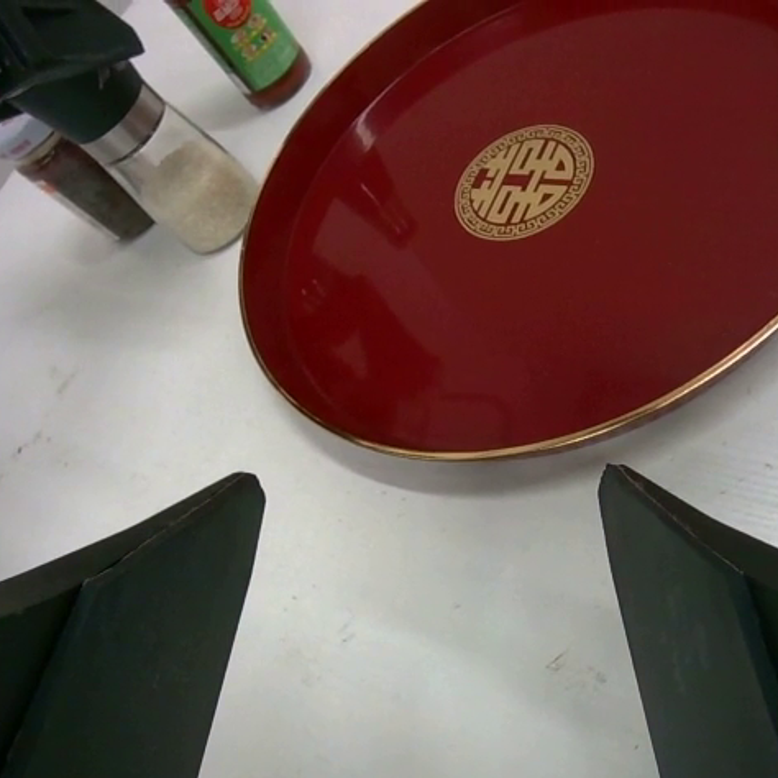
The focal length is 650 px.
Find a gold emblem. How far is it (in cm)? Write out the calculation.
Pixel: (522, 184)
Edge pixels: (457, 216), (590, 149)
Apparent size = √((590 − 457)² + (216 − 149)²) = 149 px
Actual size ≈ 7.0 cm
Distance from the camera = focal length × actual size ÷ apparent size = 650 × 7.0 ÷ 149 = 30.5 cm
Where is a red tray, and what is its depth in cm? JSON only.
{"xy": [544, 212], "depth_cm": 29.6}
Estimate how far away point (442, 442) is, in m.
0.264
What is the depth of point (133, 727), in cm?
8.9
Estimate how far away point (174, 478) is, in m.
0.332
